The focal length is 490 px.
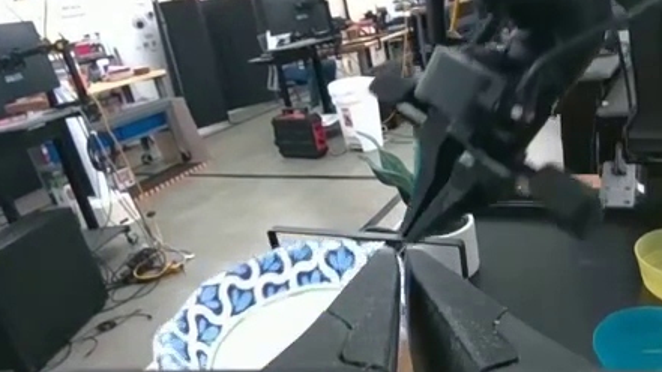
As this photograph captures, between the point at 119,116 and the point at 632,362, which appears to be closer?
the point at 632,362

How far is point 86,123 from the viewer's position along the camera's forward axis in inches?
126.81

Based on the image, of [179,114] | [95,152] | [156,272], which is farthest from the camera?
[179,114]

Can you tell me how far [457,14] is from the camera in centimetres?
131.7

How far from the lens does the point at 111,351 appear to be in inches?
87.26

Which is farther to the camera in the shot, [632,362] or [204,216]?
[204,216]

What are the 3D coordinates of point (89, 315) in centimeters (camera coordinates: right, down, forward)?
(-121.7, 65.5, 250.9)

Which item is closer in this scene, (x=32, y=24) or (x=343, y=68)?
(x=32, y=24)

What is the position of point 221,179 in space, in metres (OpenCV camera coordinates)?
(-0.963, -0.060, 4.365)

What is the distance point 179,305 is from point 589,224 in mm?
2439

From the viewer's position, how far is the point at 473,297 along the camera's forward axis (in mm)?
79

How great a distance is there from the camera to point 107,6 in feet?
15.94

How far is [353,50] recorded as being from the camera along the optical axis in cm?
484.2

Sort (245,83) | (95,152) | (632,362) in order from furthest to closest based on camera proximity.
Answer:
(245,83), (95,152), (632,362)

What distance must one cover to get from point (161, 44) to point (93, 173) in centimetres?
232.1

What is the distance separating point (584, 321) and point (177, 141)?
4.80 m

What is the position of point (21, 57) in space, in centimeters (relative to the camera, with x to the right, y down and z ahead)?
(-183.7, -76.5, 296.9)

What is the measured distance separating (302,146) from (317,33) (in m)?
1.21

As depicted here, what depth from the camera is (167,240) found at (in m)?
3.28

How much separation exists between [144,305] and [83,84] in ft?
4.94

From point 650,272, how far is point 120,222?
3.48 m

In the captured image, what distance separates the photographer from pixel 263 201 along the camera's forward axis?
3.62 meters

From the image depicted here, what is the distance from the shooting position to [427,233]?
0.35m
